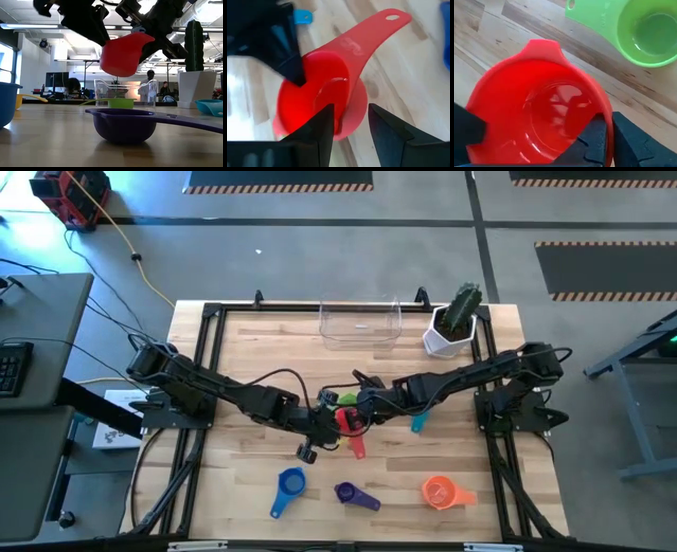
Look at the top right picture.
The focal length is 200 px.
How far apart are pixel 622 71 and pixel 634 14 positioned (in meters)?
0.058

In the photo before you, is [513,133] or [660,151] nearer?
[660,151]

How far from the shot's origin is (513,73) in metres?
0.119

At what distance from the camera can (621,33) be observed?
7.11 inches

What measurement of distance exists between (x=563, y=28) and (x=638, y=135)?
7.67 inches

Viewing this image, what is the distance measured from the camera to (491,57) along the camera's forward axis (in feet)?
1.059

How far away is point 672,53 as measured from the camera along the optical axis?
0.557 ft

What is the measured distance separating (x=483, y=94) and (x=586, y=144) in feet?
0.240

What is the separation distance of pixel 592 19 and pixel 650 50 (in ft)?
0.206

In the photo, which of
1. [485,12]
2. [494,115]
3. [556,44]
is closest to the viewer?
[556,44]

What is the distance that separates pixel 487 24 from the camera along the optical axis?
12.72 inches

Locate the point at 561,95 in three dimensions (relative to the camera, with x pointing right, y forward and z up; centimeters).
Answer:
(-0.3, 14.0, -0.8)

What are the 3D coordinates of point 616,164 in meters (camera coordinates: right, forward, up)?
(0.022, 0.082, -0.034)

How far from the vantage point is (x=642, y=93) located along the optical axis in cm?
19.8

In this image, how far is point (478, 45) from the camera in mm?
339

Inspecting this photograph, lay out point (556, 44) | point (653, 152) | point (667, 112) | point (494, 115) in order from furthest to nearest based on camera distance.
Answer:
1. point (667, 112)
2. point (494, 115)
3. point (556, 44)
4. point (653, 152)

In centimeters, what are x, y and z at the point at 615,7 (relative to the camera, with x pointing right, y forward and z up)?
(4.4, 17.6, 6.7)

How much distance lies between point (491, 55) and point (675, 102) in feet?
0.863

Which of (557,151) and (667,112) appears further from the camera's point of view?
(667,112)

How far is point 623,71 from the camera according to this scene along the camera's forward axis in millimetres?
208

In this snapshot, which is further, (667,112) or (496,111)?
(667,112)

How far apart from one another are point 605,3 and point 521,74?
0.361 feet

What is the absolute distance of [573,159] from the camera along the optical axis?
0.060m
